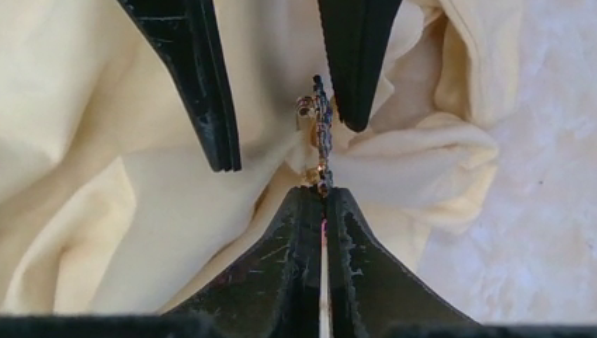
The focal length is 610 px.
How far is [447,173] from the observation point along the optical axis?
277 millimetres

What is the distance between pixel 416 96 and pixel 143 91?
0.13 m

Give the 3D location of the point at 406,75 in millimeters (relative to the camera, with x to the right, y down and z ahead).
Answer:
(55, -48, 303)

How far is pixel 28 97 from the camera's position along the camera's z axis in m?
0.24

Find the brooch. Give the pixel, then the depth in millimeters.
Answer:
[316, 129], 147 millimeters

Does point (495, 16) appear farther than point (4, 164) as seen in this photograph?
Yes

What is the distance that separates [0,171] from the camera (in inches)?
9.36

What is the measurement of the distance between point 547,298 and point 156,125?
9.51 inches

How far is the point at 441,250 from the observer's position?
32.8cm

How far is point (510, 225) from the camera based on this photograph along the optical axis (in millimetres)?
338

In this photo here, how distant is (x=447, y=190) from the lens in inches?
11.27

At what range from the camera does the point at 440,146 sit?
266 millimetres

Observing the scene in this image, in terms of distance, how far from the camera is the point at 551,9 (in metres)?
0.33

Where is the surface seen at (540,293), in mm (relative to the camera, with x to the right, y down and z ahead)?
(141, 72, 349)

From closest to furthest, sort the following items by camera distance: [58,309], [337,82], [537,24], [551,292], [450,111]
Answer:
1. [337,82]
2. [58,309]
3. [450,111]
4. [537,24]
5. [551,292]

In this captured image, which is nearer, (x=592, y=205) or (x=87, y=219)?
(x=87, y=219)

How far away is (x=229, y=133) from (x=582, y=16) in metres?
0.27

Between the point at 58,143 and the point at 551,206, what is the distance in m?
0.26
